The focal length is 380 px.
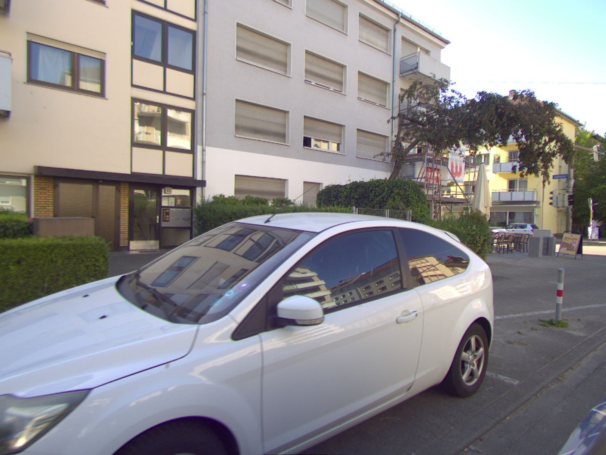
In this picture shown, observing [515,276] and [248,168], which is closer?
[515,276]

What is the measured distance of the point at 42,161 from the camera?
10.7 metres

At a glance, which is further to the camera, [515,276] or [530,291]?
[515,276]

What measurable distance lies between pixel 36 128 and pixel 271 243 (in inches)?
446

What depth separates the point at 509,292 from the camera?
7.64 metres

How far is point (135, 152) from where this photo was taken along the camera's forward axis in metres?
12.3

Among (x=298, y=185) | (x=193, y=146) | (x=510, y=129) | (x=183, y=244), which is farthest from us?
(x=298, y=185)

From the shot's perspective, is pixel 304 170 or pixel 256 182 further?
pixel 304 170

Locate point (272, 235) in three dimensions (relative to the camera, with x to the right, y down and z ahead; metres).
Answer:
(-0.21, 0.05, 2.53)

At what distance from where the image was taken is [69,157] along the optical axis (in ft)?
36.3

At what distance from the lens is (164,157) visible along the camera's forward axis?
42.3 ft

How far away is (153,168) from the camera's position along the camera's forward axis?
12724mm

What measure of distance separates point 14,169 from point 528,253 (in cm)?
1912

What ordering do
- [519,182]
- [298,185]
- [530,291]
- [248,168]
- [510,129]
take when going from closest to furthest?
[530,291]
[510,129]
[248,168]
[298,185]
[519,182]

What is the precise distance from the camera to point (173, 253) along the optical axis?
290 cm

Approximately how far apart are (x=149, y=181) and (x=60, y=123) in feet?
9.38

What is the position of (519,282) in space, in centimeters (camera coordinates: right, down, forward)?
(502, 122, 875)

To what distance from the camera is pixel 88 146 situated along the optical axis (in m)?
11.4

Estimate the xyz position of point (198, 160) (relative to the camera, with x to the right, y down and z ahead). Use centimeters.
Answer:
(-376, -233, 1351)

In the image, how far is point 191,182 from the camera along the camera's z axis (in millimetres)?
12494

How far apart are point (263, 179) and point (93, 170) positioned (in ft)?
20.7

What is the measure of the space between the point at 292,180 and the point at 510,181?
30.7m

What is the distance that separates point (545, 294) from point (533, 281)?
1450mm
